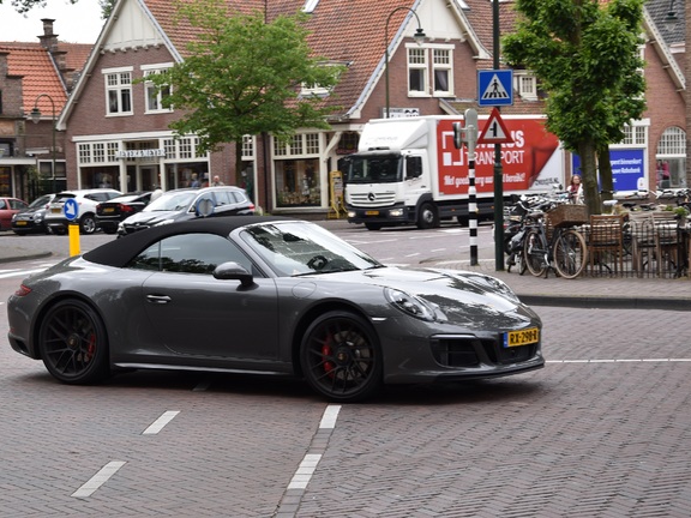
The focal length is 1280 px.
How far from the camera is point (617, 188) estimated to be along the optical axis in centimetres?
5854

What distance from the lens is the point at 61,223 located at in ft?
151

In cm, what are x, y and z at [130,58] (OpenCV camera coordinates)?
(-973, -908, 5782)

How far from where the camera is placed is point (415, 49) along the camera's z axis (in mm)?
54736

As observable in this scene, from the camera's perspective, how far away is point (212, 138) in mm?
49066

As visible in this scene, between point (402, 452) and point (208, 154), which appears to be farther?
point (208, 154)

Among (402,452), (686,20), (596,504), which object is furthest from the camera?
(686,20)

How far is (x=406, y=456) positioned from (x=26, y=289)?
4592 millimetres

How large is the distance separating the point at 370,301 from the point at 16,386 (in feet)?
11.1

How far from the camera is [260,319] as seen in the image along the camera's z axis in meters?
9.65

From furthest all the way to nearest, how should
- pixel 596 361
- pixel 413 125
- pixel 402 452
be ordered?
pixel 413 125, pixel 596 361, pixel 402 452

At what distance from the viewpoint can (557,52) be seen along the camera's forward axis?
22427 millimetres

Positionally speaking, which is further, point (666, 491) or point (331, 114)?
point (331, 114)

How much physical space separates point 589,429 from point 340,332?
2.09 metres

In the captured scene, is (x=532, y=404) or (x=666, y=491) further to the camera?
(x=532, y=404)

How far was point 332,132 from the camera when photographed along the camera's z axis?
5300 centimetres

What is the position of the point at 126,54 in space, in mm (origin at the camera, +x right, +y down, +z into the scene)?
(-9916, -9264, 57976)

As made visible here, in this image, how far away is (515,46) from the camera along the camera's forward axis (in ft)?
73.9

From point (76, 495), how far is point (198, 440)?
60.0 inches

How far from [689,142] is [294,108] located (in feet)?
82.8

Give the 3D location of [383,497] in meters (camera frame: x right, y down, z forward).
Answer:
(0.19, 1.21, 6.49)

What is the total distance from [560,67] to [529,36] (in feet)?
2.52

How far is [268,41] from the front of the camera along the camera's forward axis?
4836 cm
